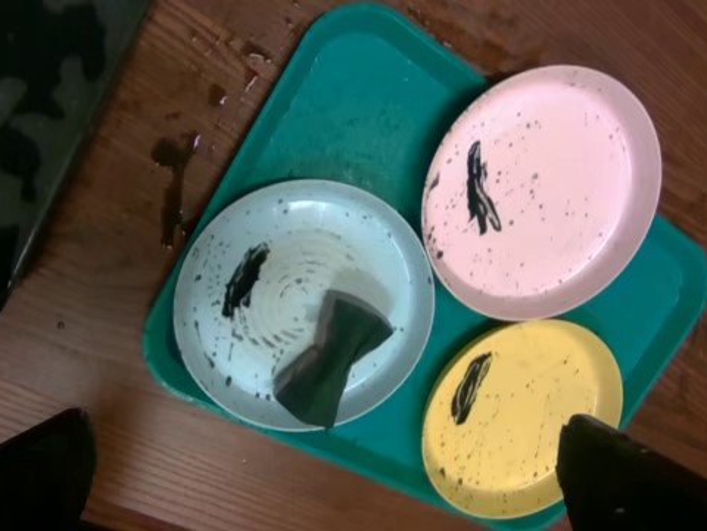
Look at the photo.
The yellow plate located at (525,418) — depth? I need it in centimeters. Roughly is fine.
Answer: 43
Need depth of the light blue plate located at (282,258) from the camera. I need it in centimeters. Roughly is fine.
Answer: 34
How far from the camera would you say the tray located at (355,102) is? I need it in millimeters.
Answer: 332
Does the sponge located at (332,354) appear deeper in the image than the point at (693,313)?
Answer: no
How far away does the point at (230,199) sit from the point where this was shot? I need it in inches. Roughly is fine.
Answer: 13
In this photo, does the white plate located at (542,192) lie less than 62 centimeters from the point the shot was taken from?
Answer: yes
